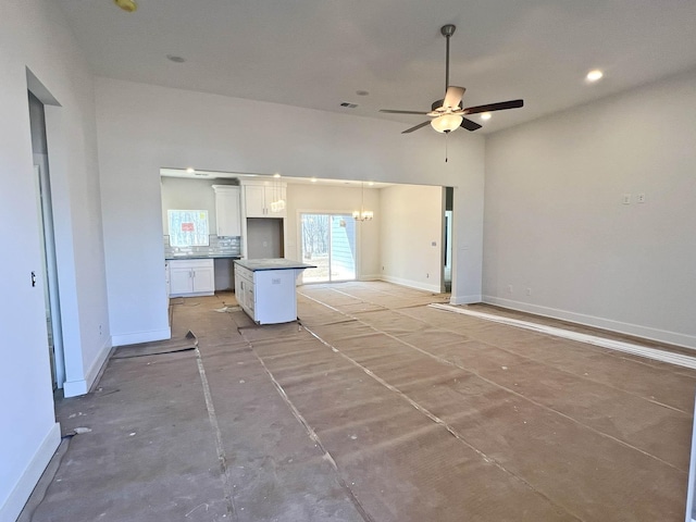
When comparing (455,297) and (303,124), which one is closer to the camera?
(303,124)

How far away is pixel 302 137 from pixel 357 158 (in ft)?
2.97

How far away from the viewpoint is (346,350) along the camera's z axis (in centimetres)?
398

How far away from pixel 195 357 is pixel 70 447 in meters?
1.64

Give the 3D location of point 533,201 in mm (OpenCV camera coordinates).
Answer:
(3024, -967, 5672)

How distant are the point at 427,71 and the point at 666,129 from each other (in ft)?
9.58

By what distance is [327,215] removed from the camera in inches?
377

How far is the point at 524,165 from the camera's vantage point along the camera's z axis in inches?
227

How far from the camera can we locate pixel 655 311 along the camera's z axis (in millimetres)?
4262

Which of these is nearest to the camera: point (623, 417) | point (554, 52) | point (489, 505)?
point (489, 505)

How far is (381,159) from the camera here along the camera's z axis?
5.61 m

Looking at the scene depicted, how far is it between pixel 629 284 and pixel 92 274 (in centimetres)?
630

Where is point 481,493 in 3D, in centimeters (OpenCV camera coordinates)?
(69, 119, 179)

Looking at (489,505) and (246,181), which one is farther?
(246,181)

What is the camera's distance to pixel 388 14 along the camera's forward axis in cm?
287

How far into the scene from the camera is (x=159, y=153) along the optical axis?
4.31 metres

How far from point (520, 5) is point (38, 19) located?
3.48 metres

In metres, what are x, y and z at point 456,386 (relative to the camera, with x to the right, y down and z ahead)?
(0.94, 1.09, 3.02)

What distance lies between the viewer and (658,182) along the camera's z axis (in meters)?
4.20

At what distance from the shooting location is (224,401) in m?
2.79

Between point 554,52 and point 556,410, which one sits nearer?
point 556,410

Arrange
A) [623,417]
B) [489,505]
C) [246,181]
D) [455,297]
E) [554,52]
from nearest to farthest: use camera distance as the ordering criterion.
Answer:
[489,505], [623,417], [554,52], [455,297], [246,181]

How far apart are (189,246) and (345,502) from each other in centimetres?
770
